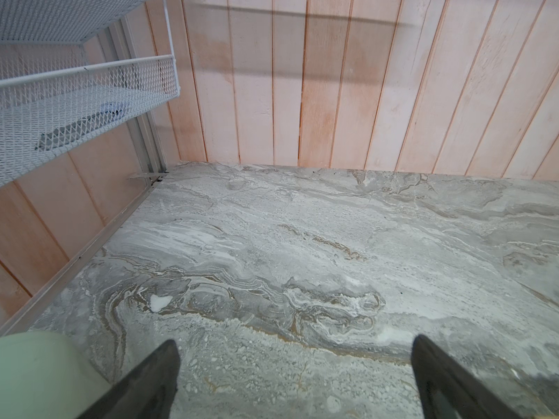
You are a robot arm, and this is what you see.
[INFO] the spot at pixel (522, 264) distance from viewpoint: 27.5cm.
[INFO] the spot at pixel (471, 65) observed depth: 37.7cm.
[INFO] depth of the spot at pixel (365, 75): 39.8cm.
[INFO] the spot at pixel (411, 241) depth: 30.6cm.
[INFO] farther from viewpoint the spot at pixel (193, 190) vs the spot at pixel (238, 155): The spot at pixel (238, 155).
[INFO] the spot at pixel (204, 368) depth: 19.2cm.
